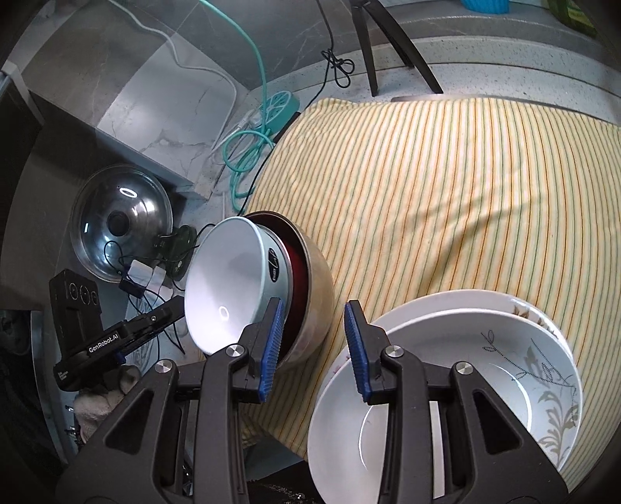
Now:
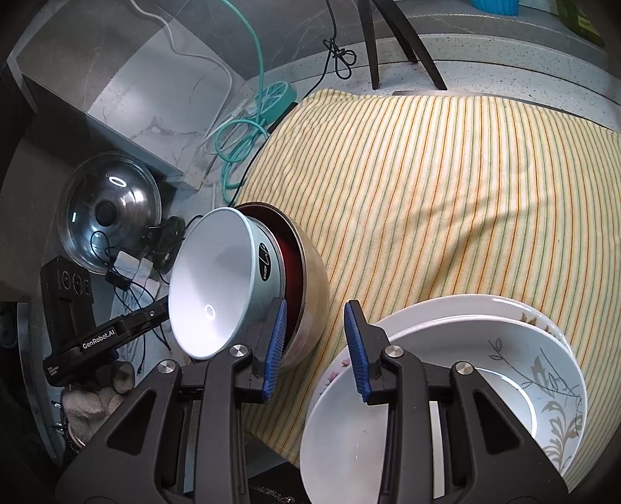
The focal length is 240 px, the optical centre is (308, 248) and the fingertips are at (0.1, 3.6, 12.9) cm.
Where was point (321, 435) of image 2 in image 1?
[327, 431]
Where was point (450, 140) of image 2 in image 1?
[445, 144]
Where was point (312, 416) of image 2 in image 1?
[316, 413]
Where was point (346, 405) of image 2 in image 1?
[352, 402]
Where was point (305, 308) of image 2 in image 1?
[310, 306]
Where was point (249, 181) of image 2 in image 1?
[257, 190]
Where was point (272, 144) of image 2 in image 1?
[278, 154]
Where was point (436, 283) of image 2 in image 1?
[433, 281]
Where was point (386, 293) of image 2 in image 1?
[387, 291]
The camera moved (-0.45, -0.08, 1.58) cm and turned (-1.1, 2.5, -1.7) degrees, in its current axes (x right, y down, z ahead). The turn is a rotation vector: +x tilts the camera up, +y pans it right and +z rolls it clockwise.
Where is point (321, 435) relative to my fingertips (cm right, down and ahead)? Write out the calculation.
Match in image 1: (327, 431)
Lens distortion: too large to triangulate
Depth ≈ 12.4 cm
Right of the camera ≈ 0.8 cm
Down from the camera ≈ 12.6 cm
From the fingertips = (right, down, depth) − fingertips = (0.8, 12.6, 12.4) − (0.1, 3.6, 12.9) = (0.7, 9.0, -0.5) cm
Would the fingertips close on that exact spot? no
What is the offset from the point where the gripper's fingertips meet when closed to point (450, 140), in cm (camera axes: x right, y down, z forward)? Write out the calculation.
Match in image 1: (445, 144)
Lens distortion: too large to triangulate
Depth ≈ 18.2 cm
Right of the camera ≈ 13.5 cm
Down from the camera ≈ -10.2 cm
From the fingertips = (right, down, depth) − fingertips = (13.5, -10.2, 18.2) − (0.1, 3.6, 12.9) = (13.4, -13.8, 5.3) cm
Would the fingertips close on that exact spot? no
